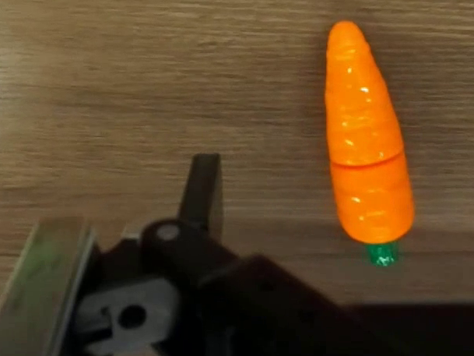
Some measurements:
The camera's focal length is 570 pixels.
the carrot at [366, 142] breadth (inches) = 1.3
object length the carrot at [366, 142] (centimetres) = 9.9
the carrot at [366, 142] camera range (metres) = 0.240
